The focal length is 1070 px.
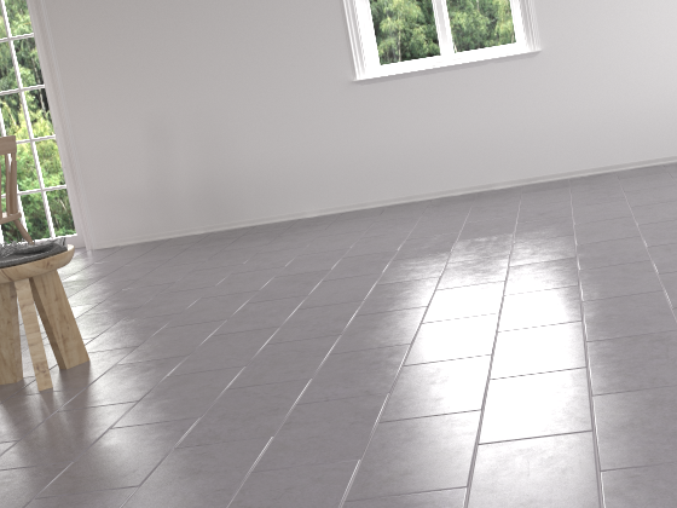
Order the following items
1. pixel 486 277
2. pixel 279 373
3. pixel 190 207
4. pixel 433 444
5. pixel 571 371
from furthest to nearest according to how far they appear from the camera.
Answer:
pixel 190 207
pixel 486 277
pixel 279 373
pixel 571 371
pixel 433 444

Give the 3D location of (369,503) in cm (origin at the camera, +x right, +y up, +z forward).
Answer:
(7, -58, 256)

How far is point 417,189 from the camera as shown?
712 cm

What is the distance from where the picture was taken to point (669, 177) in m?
6.24

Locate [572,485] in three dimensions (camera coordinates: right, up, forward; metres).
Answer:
(0.53, -0.52, 2.42)

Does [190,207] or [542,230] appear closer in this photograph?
[542,230]

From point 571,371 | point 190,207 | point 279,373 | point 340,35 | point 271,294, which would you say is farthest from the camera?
point 190,207

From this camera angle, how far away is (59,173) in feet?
25.7

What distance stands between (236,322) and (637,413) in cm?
225

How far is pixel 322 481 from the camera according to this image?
2749 millimetres

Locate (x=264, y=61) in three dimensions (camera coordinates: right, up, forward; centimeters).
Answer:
(-49, 128, 714)

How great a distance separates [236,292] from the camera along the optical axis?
5283mm

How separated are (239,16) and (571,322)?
163 inches

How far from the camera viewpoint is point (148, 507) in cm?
282

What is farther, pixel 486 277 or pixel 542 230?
pixel 542 230

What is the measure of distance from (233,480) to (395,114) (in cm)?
447

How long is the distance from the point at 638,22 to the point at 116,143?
359 centimetres

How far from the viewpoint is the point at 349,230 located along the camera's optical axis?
21.2 ft

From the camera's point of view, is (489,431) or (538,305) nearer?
(489,431)

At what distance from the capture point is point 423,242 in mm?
5642

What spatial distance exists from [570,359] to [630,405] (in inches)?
18.9

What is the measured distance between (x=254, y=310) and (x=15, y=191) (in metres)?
2.23

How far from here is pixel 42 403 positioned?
3985mm
